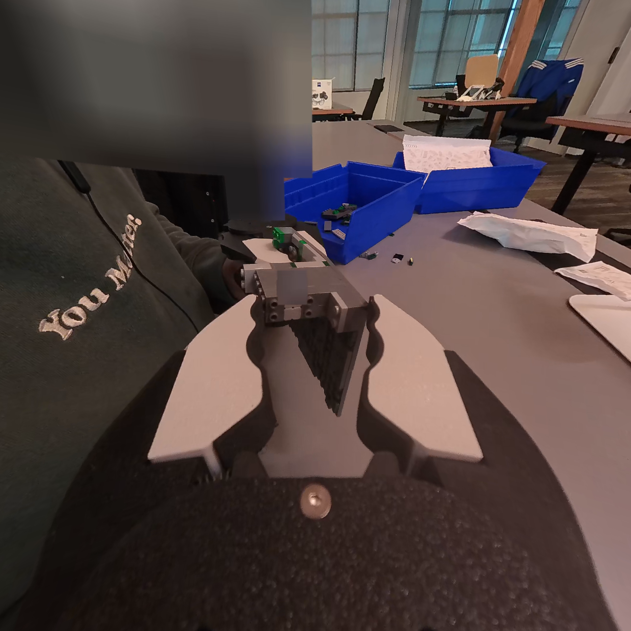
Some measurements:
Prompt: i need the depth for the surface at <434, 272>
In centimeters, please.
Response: 46.1 centimeters

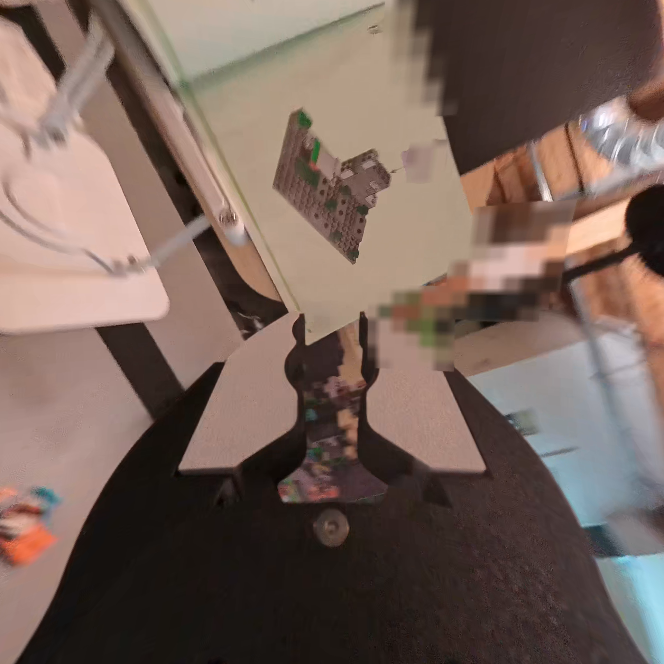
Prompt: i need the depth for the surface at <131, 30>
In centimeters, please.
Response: 16.7 centimeters

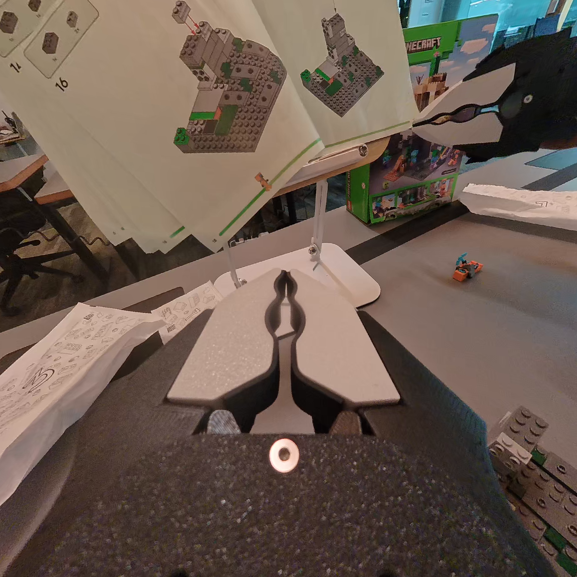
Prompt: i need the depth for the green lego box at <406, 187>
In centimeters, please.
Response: 45.1 centimeters

